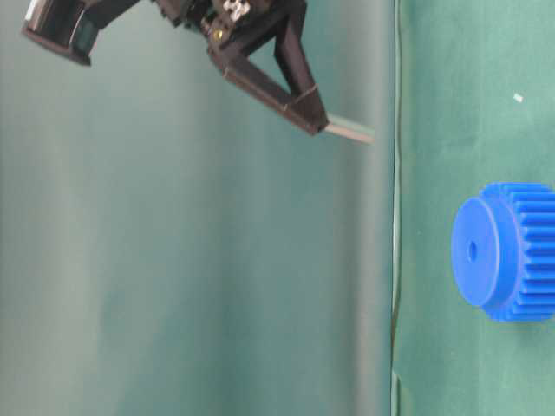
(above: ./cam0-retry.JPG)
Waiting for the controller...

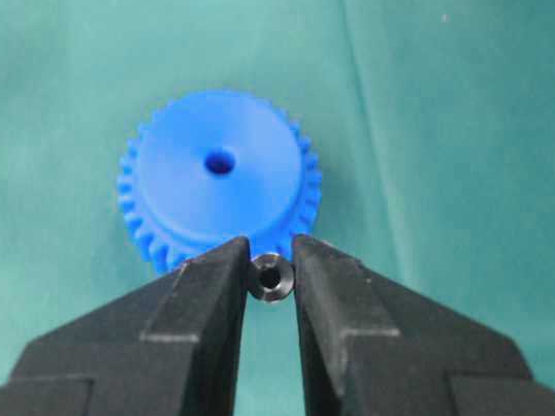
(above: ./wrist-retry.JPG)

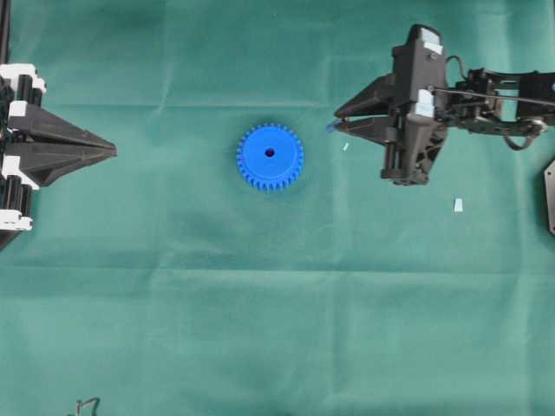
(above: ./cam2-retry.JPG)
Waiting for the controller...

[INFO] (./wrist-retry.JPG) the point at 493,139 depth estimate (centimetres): 33.1
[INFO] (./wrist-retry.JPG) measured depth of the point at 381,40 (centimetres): 34.5
